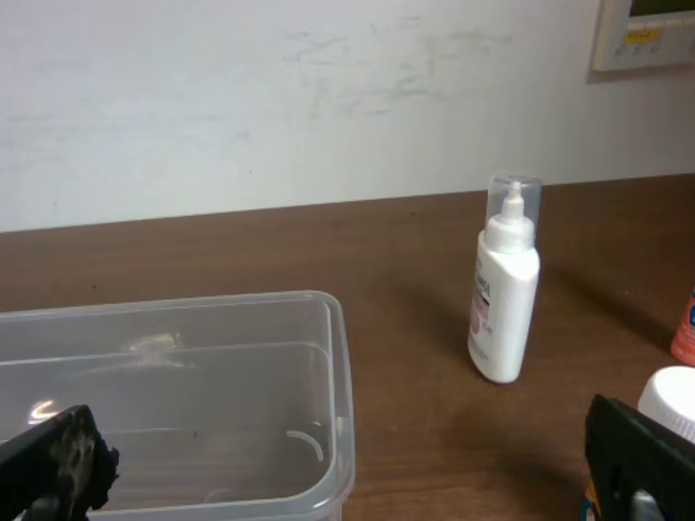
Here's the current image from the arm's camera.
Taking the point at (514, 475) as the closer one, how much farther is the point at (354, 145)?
32.0cm
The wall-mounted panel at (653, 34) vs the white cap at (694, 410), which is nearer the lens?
the white cap
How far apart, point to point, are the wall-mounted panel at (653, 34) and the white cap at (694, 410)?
53.3cm
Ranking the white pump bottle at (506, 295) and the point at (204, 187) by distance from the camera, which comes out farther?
the point at (204, 187)
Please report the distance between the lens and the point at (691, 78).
58.2cm
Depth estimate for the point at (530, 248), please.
29.0cm
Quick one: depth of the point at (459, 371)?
34.5cm
